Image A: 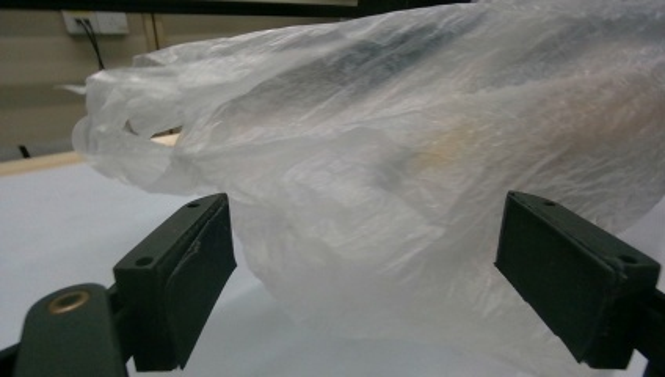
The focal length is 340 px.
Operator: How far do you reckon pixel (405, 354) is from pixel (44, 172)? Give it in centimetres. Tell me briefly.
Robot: Pixel (405, 354) and pixel (44, 172) are 35.3 centimetres apart.
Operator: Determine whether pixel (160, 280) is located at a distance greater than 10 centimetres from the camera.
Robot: no
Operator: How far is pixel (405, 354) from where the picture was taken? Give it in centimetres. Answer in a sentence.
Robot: As far as I can tell, pixel (405, 354) is 20.8 centimetres from the camera.
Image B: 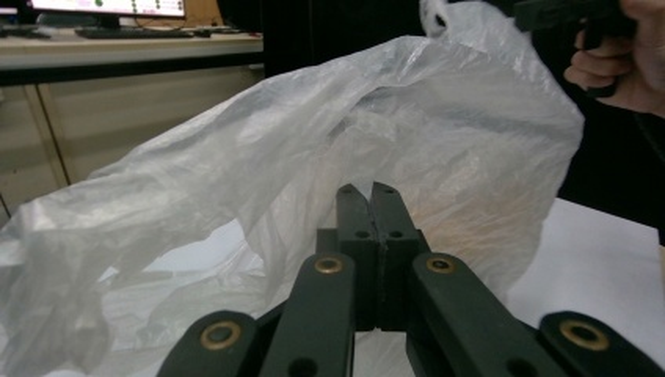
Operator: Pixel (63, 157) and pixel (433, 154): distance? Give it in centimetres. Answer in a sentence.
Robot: A straight line from pixel (63, 157) to pixel (433, 154) would be 149.7 centimetres long.
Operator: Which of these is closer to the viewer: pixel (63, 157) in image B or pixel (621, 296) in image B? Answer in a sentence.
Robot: Between pixel (63, 157) in image B and pixel (621, 296) in image B, the one more in the foreground is pixel (621, 296) in image B.
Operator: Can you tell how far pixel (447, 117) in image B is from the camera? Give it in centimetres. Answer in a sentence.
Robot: The estimated depth of pixel (447, 117) in image B from the camera is 16.6 centimetres.
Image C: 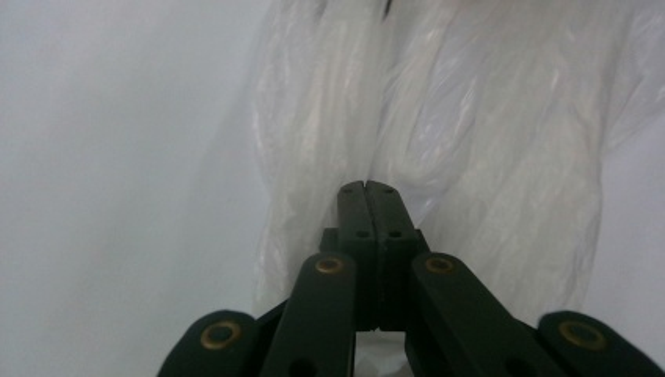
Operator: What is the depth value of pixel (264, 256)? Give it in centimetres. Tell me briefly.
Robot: Measured from the camera, pixel (264, 256) is 10.7 centimetres away.
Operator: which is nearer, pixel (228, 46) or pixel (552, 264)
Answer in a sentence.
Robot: In this photo, of pixel (228, 46) and pixel (552, 264), the one closer to the camera is pixel (552, 264).
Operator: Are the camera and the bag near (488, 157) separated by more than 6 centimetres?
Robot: yes
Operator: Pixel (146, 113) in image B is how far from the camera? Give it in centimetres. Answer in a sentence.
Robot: The camera is separated from pixel (146, 113) in image B by 138.0 centimetres.
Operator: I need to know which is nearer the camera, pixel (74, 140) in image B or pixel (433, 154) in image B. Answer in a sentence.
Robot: Looking at pixel (74, 140) in image B and pixel (433, 154) in image B, the camera sits closer to pixel (433, 154) in image B.
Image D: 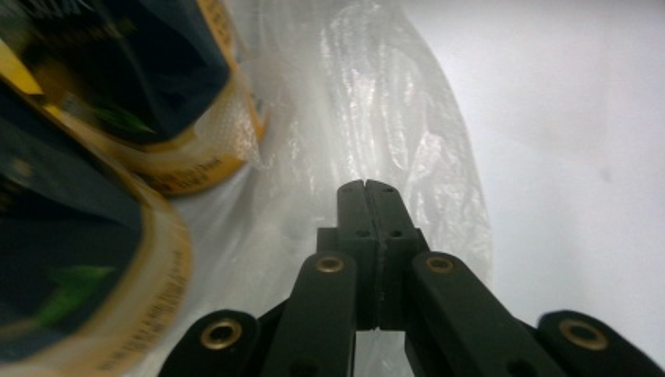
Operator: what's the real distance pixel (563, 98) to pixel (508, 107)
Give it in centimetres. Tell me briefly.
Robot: The distance of pixel (563, 98) from pixel (508, 107) is about 2.6 centimetres.
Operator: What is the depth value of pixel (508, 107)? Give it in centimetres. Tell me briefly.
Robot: In camera coordinates, pixel (508, 107) has a depth of 14.3 centimetres.
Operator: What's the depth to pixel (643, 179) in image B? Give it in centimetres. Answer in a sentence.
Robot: Pixel (643, 179) in image B is at a depth of 81.4 centimetres.
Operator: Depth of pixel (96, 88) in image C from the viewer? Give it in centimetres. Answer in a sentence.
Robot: Pixel (96, 88) in image C has a depth from the camera of 13.3 centimetres.
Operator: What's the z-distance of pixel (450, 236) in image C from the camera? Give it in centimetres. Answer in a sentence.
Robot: Seen from the camera, pixel (450, 236) in image C lies at a depth of 10.6 centimetres.
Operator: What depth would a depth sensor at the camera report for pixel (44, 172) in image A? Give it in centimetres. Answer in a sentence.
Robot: In camera coordinates, pixel (44, 172) in image A has a depth of 31.6 centimetres.
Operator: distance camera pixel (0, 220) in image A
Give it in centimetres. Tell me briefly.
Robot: Pixel (0, 220) in image A sits 26.1 centimetres from the camera.
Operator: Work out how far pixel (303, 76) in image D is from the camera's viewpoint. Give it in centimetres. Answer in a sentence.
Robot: Seen from the camera, pixel (303, 76) in image D lies at a depth of 12.7 centimetres.
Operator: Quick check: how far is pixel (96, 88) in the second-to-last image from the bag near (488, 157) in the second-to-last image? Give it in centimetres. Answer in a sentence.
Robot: In the real scene, pixel (96, 88) in the second-to-last image and the bag near (488, 157) in the second-to-last image are separated by 14.9 centimetres, point to point.
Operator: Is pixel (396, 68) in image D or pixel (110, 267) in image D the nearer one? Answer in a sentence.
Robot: In the depth comparison of pixel (396, 68) in image D and pixel (110, 267) in image D, the closer one is pixel (110, 267) in image D.
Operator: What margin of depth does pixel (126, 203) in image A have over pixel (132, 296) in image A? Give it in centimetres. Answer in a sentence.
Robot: The depth of pixel (126, 203) in image A minus the depth of pixel (132, 296) in image A comes out to 22.9 centimetres.
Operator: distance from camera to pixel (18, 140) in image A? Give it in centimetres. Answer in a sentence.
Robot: Pixel (18, 140) in image A appears at a camera distance of 113.4 centimetres.
